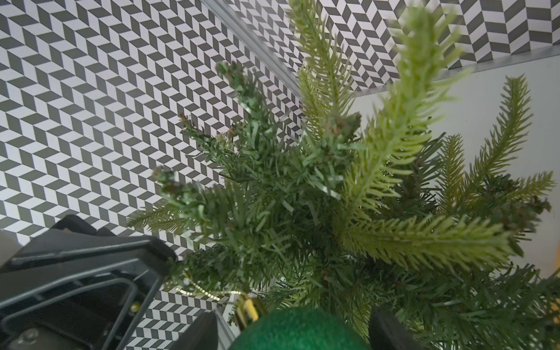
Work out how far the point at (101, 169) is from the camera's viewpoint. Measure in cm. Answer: 55.2 centimetres.
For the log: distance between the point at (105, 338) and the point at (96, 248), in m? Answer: 0.045 metres.
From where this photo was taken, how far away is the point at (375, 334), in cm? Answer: 7.7 centimetres.
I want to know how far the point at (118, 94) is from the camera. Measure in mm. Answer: 552 millimetres.
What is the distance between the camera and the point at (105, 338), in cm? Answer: 10.9 centimetres.
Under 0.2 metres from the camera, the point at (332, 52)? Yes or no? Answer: Yes.
